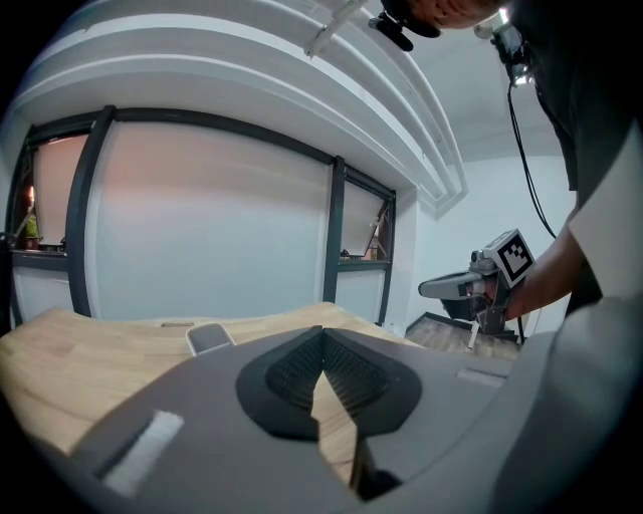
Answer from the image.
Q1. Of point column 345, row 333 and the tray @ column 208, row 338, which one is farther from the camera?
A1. tray @ column 208, row 338

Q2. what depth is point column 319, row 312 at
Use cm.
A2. 68.0

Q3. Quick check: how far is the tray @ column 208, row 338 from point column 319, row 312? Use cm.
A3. 47.9

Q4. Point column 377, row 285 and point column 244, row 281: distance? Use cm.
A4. 145.4

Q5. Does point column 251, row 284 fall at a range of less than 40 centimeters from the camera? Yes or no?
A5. no

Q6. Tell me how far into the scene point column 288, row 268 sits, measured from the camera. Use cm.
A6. 108.6

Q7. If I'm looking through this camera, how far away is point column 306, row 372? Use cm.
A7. 8.5

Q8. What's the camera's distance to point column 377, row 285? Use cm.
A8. 173.4

